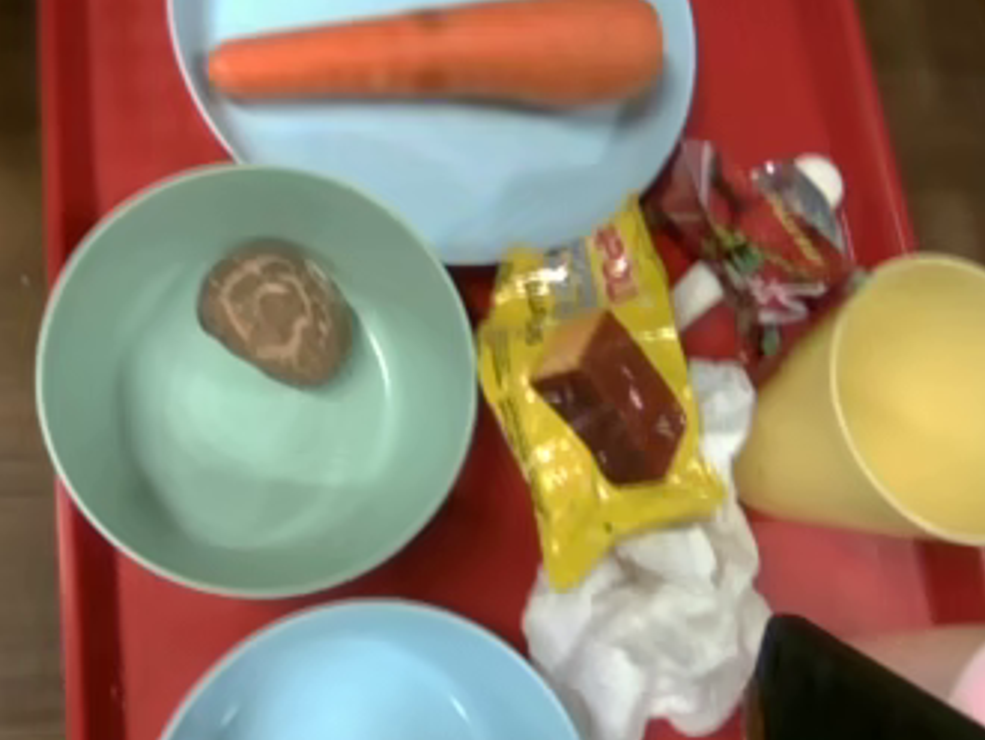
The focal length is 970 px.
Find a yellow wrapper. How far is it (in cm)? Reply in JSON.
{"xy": [580, 278], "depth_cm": 27.6}
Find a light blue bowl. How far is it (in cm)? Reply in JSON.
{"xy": [368, 738], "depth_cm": 28.7}
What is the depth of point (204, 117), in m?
0.327
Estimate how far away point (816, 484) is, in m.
0.265
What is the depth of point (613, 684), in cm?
26.4
